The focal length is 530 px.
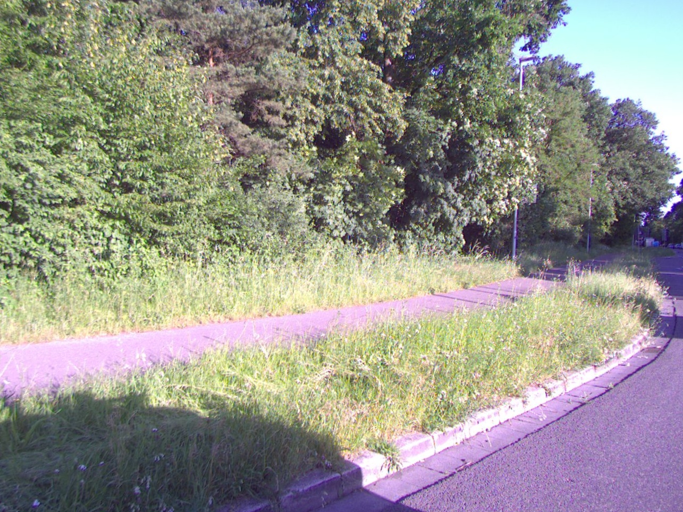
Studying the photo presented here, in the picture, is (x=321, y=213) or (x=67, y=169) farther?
(x=321, y=213)

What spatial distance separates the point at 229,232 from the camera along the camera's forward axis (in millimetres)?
10615

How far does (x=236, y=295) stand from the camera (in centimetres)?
903

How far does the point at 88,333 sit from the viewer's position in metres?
6.62

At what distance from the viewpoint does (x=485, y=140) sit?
1723 cm

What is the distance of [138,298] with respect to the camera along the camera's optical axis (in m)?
8.20

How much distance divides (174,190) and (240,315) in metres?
2.47

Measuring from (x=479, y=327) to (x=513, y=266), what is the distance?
13.8 metres

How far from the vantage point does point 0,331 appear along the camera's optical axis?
606cm

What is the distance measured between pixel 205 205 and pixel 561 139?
1803 inches

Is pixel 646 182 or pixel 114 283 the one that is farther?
pixel 646 182

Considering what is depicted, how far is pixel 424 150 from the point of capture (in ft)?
54.5

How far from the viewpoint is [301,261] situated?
1206 centimetres

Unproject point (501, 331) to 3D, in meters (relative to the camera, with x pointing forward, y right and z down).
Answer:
(7.01, 2.05, 0.93)

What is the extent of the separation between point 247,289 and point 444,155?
10141mm

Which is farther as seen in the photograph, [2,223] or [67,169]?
[2,223]

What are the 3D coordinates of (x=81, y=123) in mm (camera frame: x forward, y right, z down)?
(8585, -4408, -2157)

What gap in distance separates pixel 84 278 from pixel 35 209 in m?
1.24

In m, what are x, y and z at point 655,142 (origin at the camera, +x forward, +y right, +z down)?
(69.49, 39.20, -13.81)

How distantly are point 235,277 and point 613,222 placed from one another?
62.6m

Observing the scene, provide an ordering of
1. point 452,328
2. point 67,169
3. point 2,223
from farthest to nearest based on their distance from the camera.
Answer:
point 2,223 → point 67,169 → point 452,328

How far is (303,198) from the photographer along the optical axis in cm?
1441

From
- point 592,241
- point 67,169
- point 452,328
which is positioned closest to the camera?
point 452,328
